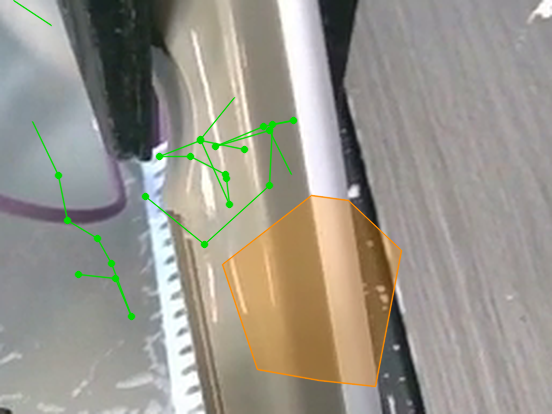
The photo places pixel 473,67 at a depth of 431 millimetres.
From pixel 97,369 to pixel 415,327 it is 196 millimetres.
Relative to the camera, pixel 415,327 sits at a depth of 402 millimetres.
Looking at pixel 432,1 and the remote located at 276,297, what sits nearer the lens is the remote located at 276,297.
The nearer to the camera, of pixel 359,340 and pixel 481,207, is pixel 359,340.
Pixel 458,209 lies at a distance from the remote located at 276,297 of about 298 millimetres.
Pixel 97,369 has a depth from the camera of 508 millimetres.
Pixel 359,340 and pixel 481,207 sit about 288 millimetres from each other.
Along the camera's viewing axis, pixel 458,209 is 410 millimetres out.
